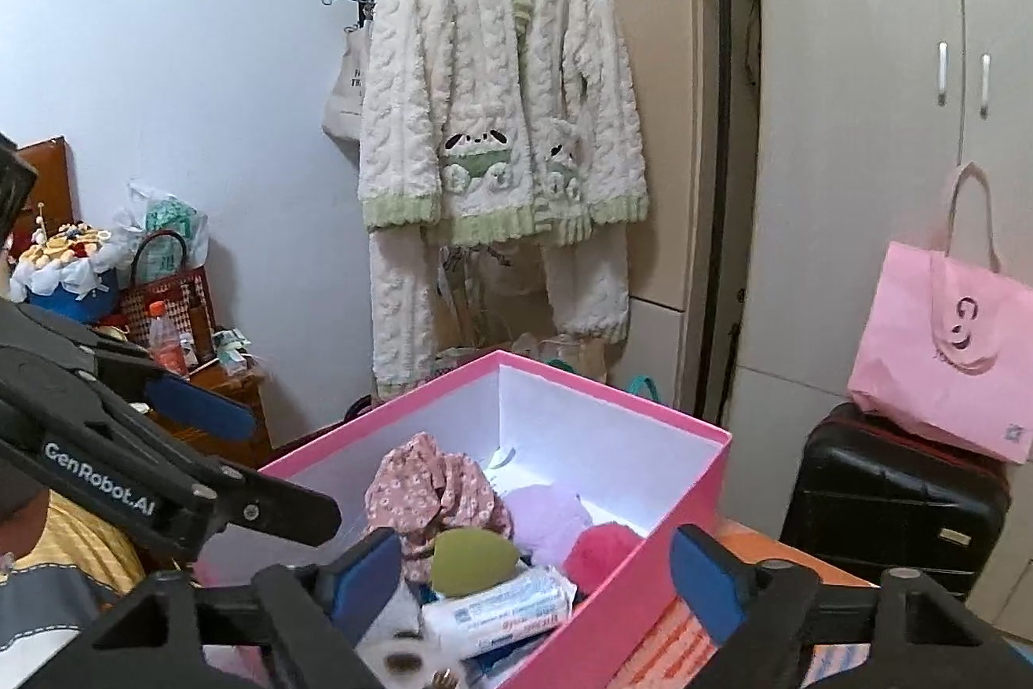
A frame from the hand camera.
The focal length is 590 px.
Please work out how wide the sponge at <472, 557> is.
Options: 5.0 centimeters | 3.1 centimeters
5.0 centimeters
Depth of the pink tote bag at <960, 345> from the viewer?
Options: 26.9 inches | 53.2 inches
26.9 inches
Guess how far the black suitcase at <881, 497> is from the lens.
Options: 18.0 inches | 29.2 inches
29.2 inches
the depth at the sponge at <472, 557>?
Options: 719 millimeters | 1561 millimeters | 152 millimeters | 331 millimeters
331 millimeters
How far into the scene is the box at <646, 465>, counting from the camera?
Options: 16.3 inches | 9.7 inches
16.3 inches
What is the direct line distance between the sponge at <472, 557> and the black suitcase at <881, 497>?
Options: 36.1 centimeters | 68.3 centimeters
68.3 centimeters
